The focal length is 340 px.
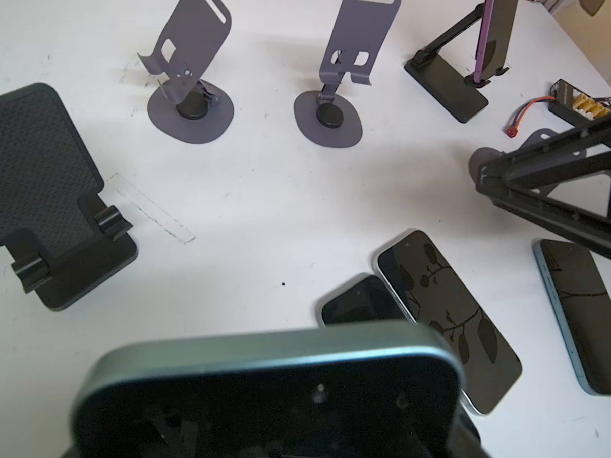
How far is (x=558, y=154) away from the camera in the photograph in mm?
171

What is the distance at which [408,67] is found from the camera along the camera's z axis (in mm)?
479

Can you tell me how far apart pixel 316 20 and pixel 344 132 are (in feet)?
0.65

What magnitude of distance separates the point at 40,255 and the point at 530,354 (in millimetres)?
408

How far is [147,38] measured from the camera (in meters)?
0.36

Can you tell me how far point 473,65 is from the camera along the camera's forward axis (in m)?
0.54

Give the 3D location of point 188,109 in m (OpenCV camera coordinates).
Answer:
(-0.120, -0.114, 0.330)

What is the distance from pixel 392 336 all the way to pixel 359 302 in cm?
23.6

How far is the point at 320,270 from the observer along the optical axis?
0.31 m

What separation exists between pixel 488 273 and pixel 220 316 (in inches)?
10.75

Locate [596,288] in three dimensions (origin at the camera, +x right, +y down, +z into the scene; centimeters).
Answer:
(30.9, 5.9, 38.9)

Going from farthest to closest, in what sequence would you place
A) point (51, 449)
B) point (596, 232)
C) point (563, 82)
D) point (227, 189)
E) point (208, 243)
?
1. point (563, 82)
2. point (227, 189)
3. point (208, 243)
4. point (51, 449)
5. point (596, 232)

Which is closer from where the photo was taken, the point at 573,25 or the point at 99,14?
the point at 99,14

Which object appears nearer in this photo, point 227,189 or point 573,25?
point 227,189

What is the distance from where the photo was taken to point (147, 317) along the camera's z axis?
0.802ft

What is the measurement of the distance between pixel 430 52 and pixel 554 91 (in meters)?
0.24

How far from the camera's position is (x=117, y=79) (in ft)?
1.08

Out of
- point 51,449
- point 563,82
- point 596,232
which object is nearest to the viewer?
point 596,232

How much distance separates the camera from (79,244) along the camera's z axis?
0.21 m

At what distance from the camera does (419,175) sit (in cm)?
39.8

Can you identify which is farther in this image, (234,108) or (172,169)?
(234,108)

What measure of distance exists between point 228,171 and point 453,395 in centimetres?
28.7

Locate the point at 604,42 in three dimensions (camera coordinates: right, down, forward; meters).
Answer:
(0.591, -0.349, 0.707)
